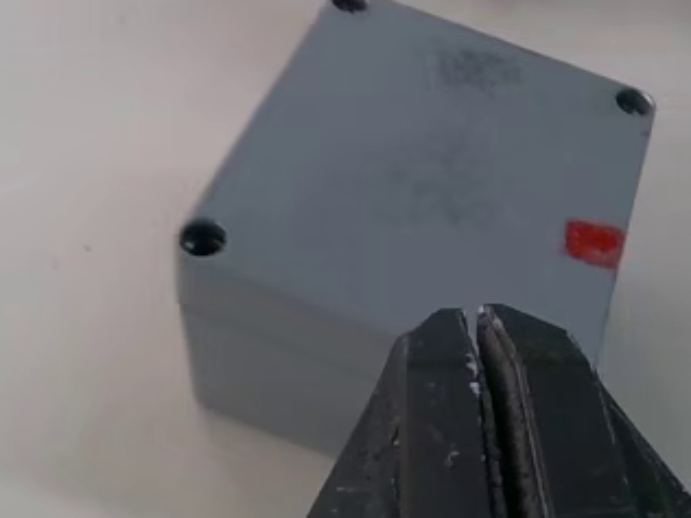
The depth of the square grey box seen at (263, 363) is 14.2 cm.
Between the spot at pixel (490, 366) and the spot at pixel (501, 136), the object deeper in the scene is the spot at pixel (501, 136).
The straight-line distance between the shallow grey lid seen at (444, 158) and the square grey box seen at (263, 363) is 4.5 cm.
The shallow grey lid seen at (444, 158) appears at a camera distance of 14.3 cm.
The spot at pixel (259, 243) sits 12.9 cm from the camera.
Of the spot at pixel (377, 55) and the spot at pixel (394, 370), the more remote from the camera is the spot at pixel (377, 55).
